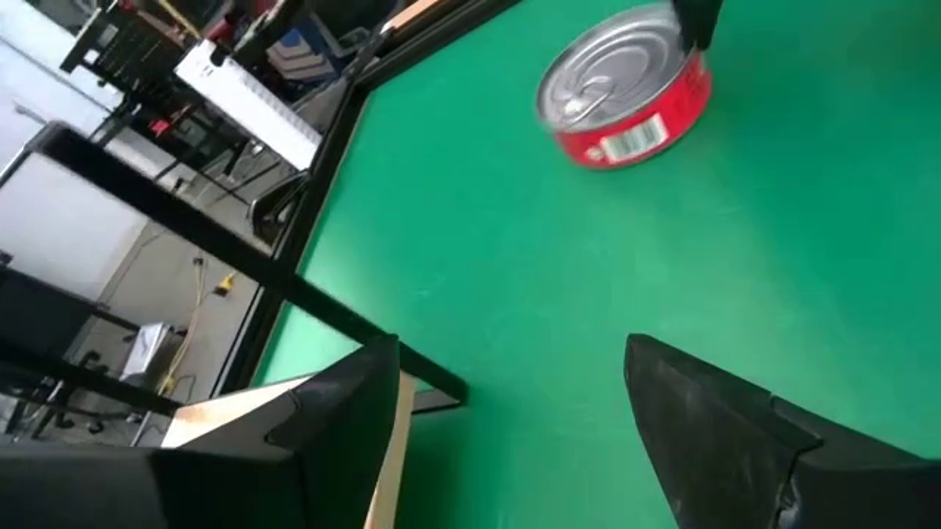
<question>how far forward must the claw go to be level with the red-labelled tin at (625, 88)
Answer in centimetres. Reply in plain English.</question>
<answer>For the fingertips to be even with the red-labelled tin at (625, 88), the arm must advance 14.3 centimetres.</answer>
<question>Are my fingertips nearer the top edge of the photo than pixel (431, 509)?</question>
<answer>Yes.</answer>
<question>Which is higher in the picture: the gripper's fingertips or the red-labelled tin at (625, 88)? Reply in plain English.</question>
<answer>In the picture, the red-labelled tin at (625, 88) appears higher than the gripper's fingertips.</answer>
